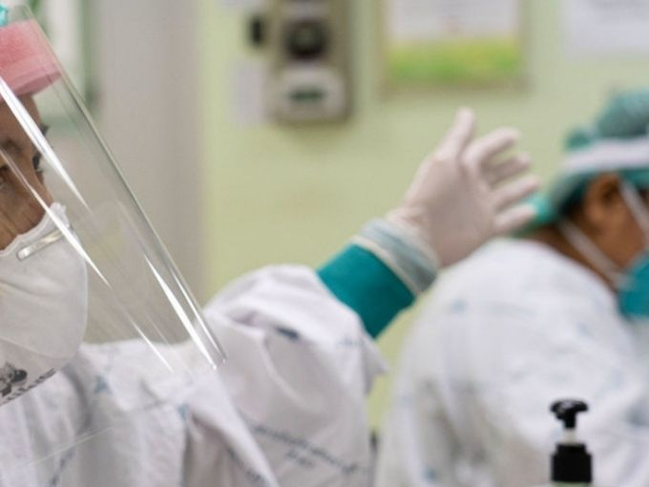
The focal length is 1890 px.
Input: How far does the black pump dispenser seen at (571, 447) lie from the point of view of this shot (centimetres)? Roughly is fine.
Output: Approximately 141 cm.
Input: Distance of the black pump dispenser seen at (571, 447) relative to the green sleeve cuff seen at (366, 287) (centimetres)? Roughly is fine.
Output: The distance is about 25 cm.
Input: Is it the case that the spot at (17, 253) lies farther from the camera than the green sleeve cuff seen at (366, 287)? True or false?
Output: False.
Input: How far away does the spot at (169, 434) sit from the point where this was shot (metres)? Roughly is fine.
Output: Maybe 1.52 m.
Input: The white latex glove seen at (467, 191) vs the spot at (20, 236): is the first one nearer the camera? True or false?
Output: False.
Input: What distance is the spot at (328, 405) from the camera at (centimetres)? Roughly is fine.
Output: Close to 155 cm.
